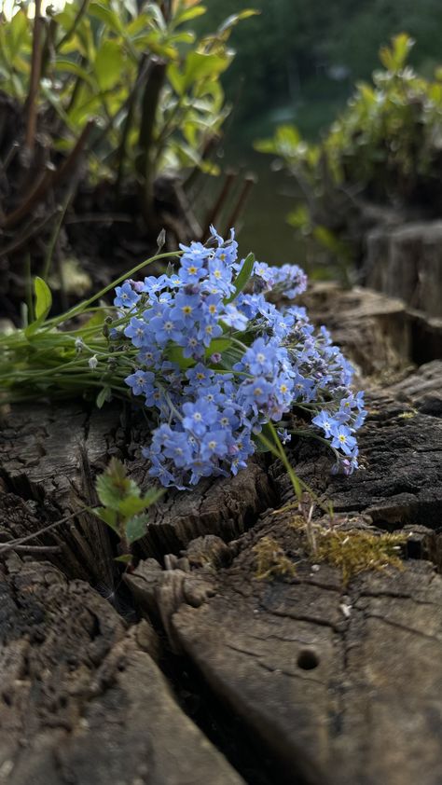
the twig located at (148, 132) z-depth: 0.495 m
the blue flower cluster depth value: 0.321 m
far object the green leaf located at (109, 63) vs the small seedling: The green leaf
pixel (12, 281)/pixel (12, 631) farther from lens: Pixel (12, 281)
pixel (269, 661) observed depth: 0.268 m
